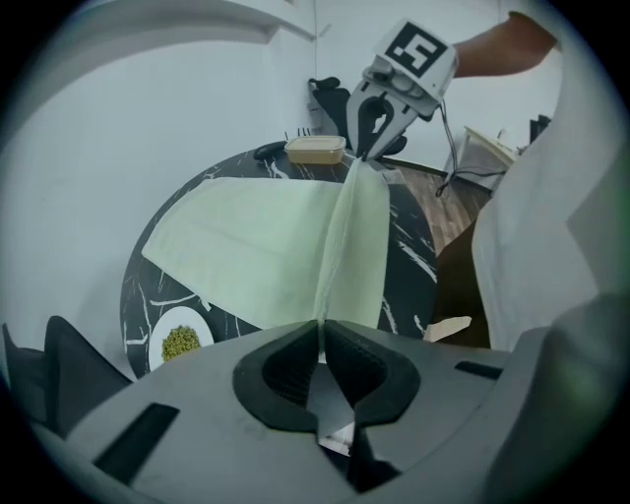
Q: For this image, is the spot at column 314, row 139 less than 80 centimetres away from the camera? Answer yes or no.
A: yes
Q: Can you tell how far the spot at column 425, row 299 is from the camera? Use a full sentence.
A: From where the picture was taken, the spot at column 425, row 299 is about 16.9 centimetres away.
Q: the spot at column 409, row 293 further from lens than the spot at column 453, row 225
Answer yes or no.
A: no
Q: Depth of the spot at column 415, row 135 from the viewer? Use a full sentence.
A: The camera sees the spot at column 415, row 135 at a depth of 121.2 centimetres.
